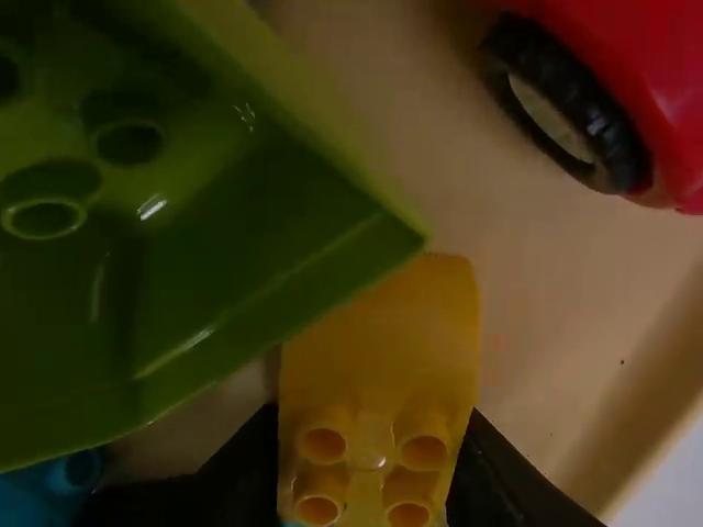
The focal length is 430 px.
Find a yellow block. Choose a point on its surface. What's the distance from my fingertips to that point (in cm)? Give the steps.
Where the fingertips would meet: at (363, 423), depth ≈ 9.5 cm
Yellow block: at (379, 361), depth ≈ 6.8 cm
Forward = object depth − fingertip depth = 6.8 − 9.5 = -2.7 cm
Right of the fingertips ≈ 0.2 cm
Down from the fingertips ≈ -2.0 cm
Distance = √(forward² + right² + down²) = √((-2.7)² + 0.2² + (-2.0)²) = 3.4 cm
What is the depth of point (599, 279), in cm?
8.5
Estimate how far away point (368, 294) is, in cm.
6.8
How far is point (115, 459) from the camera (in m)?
0.10
